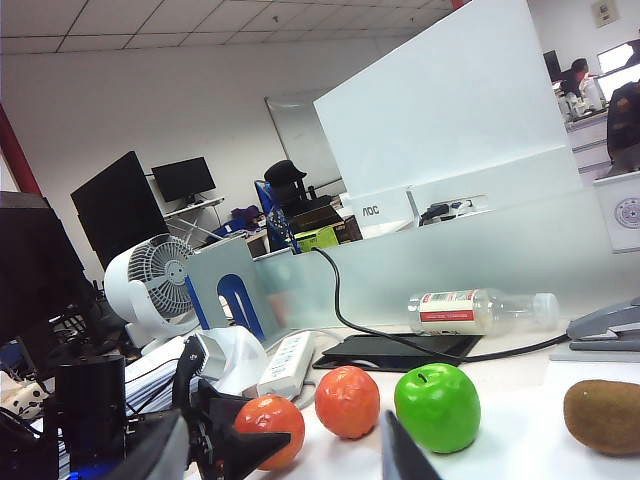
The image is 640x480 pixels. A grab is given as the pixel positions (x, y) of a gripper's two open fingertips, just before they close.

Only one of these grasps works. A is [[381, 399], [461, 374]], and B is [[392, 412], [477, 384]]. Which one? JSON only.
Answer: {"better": "B", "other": "slips"}

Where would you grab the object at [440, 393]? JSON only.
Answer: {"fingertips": [[393, 418], [482, 390]]}

